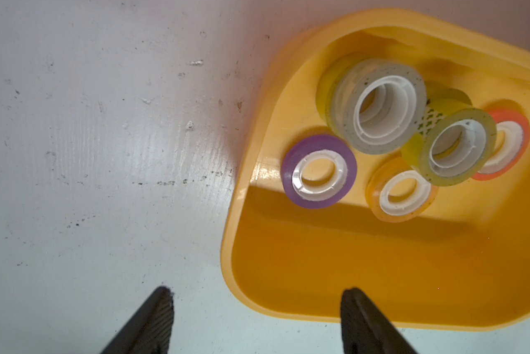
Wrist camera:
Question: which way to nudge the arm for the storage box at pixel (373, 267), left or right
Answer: right

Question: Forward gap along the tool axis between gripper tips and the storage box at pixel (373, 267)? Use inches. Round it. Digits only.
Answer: 4

